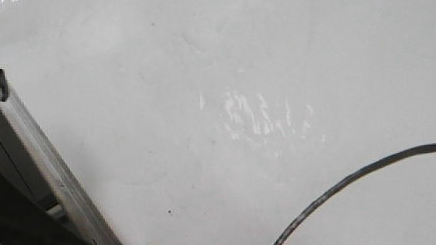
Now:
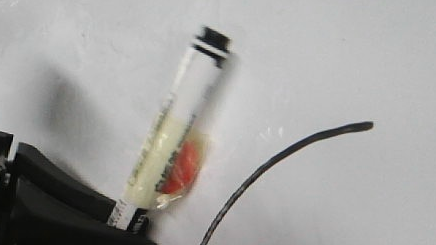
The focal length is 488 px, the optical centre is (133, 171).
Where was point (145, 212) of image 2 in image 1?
moved
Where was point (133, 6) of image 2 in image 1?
out of view
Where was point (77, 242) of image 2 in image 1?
moved
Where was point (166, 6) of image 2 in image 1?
[252, 0]
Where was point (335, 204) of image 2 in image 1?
[434, 224]
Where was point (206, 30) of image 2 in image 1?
moved
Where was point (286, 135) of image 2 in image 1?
[382, 146]
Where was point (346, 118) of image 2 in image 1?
out of view
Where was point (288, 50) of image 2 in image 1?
[392, 56]
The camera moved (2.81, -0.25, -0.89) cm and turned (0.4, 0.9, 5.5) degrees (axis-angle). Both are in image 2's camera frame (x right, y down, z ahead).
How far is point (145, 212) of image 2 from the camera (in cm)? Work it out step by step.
In image 1: it moved, so can't triangulate
Estimated depth ≈ 22.0 cm
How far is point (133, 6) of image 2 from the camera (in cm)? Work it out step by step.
In image 1: out of view, so can't triangulate
Estimated depth ≈ 25.9 cm
